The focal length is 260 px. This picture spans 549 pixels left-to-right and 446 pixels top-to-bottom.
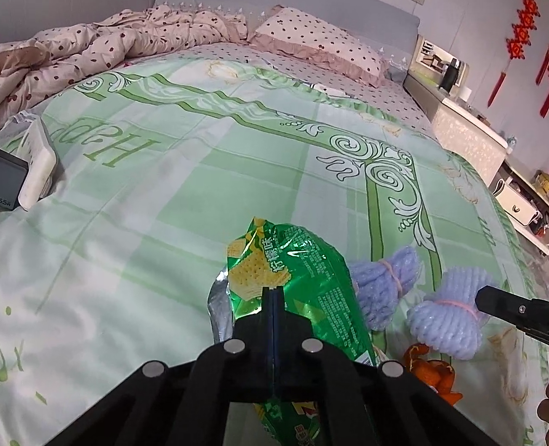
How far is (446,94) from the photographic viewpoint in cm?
102.8

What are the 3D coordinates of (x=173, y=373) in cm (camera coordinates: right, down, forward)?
(-3.2, 4.7, 6.7)

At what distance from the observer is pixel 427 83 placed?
1.090m

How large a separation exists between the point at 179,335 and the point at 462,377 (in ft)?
0.874

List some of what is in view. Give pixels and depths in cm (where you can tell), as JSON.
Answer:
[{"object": "green cracker bag", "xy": [305, 288], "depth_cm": 13.6}, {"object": "pillow", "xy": [318, 44], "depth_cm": 113.3}, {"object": "grey charger", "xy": [4, 185]}, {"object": "green patterned sheet", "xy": [137, 225], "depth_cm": 21.5}, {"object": "spotted quilt", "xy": [73, 52]}]

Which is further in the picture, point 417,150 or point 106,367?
point 417,150

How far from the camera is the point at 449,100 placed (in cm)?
83.9

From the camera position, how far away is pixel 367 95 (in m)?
0.952

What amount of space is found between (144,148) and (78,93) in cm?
30.3

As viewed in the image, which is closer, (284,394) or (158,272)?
(284,394)

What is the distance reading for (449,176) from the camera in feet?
1.371

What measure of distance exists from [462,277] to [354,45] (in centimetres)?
146.3

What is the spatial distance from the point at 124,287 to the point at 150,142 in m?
0.210

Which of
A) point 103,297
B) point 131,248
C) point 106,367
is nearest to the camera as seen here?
point 106,367

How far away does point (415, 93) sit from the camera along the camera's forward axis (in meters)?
1.176

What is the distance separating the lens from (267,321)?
95 mm

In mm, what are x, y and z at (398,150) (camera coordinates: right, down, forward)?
(234, -137, 436)

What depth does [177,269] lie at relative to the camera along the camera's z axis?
19.9 centimetres
